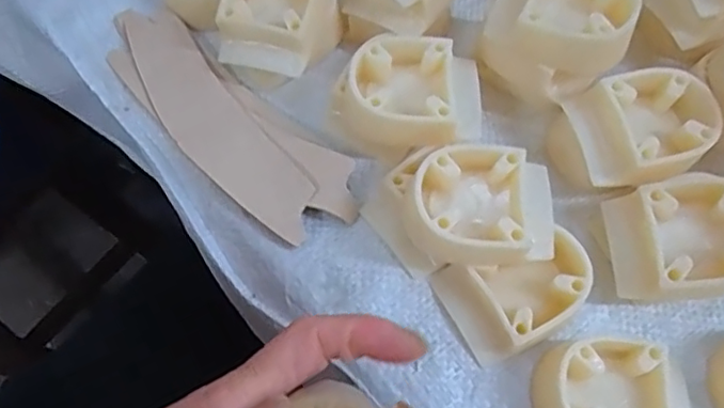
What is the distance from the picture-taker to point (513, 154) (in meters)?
0.26

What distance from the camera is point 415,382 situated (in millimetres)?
257

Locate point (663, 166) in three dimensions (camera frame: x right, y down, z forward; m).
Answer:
(0.130, -0.016, 0.265)

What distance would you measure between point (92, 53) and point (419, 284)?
0.685 feet

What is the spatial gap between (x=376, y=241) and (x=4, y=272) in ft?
2.95

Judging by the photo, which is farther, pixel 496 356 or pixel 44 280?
pixel 44 280

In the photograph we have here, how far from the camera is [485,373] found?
10.24 inches

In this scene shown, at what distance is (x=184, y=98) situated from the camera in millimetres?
312

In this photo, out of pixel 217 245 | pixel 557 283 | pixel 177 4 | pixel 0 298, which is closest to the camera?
pixel 557 283

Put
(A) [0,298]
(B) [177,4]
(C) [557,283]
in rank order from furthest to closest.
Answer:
(A) [0,298] > (B) [177,4] > (C) [557,283]

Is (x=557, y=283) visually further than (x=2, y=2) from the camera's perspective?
No

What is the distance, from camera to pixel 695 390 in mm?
259

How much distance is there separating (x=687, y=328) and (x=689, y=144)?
8.1cm

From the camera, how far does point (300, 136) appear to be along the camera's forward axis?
30.5 centimetres

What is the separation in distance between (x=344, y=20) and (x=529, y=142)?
11.6 cm

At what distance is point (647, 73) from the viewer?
278mm

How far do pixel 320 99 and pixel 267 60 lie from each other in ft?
0.11

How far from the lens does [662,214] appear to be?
25.9 cm

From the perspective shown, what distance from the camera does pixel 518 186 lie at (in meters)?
0.26

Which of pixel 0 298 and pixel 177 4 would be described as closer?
pixel 177 4

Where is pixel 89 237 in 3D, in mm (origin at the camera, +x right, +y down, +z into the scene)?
(-442, 54, 992)

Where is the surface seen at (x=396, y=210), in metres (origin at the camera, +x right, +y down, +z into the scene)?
(0.016, 0.003, 0.278)

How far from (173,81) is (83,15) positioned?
71 millimetres
